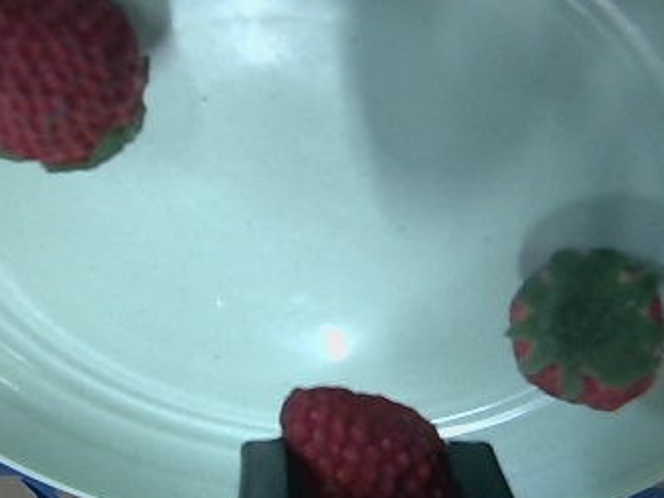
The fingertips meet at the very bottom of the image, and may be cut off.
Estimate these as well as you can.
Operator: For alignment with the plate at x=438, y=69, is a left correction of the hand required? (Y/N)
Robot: N.
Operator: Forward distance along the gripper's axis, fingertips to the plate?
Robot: Around 1.7 cm.
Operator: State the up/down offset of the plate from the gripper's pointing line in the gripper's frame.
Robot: Up: 6.9 cm.
